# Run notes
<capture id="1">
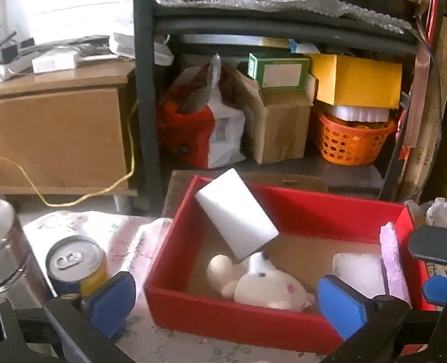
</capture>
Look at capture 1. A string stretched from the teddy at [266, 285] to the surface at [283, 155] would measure 21.4 inches.
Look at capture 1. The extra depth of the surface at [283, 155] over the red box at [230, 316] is 20.9 inches.
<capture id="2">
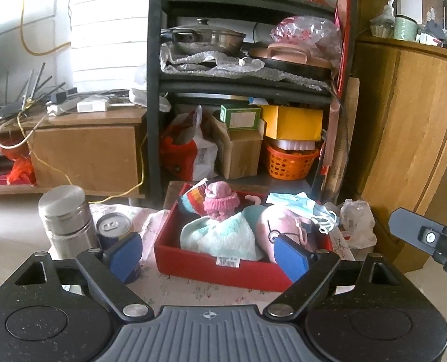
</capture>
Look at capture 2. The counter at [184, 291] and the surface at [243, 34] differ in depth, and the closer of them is the counter at [184, 291].
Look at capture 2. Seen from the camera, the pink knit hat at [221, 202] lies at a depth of 14.4 inches.
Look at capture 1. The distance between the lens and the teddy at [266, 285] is 11.6 inches.
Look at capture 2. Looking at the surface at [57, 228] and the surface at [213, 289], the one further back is the surface at [213, 289].
